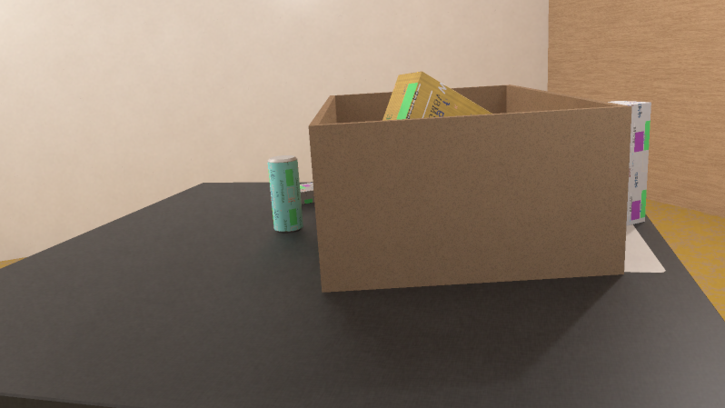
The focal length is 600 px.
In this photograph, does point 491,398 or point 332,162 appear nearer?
point 491,398

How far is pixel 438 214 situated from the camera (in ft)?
2.517

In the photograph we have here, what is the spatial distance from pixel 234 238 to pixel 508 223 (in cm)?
50.7

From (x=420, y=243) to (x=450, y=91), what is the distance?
0.257 meters

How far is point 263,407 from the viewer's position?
536 mm

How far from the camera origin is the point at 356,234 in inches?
30.42

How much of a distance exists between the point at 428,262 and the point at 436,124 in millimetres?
179

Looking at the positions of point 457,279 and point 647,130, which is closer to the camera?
point 457,279

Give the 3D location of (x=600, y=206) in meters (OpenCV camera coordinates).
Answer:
(0.305, 0.004, 0.767)

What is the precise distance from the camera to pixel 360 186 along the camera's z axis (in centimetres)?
75.7

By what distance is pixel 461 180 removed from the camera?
0.757 meters

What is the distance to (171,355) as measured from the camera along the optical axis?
643mm

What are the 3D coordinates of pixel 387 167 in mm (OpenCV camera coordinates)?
(31, -46, 752)

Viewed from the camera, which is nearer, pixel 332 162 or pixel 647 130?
pixel 332 162

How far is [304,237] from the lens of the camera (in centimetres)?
104.0

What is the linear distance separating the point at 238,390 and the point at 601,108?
535 millimetres

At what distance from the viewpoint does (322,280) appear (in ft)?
2.582
